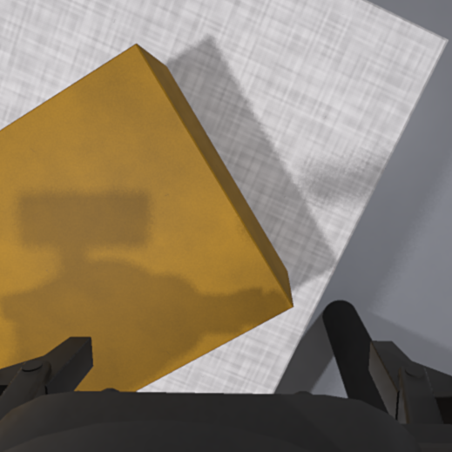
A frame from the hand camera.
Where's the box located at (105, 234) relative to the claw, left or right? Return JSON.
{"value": "left"}
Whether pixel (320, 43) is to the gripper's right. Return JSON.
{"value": true}
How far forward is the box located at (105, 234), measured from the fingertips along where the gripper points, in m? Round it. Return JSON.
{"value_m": 0.10}
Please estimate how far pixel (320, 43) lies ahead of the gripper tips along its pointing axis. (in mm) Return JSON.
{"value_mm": 171}
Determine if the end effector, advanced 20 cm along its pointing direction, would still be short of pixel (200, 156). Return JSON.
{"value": false}
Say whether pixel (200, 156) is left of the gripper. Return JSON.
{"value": true}
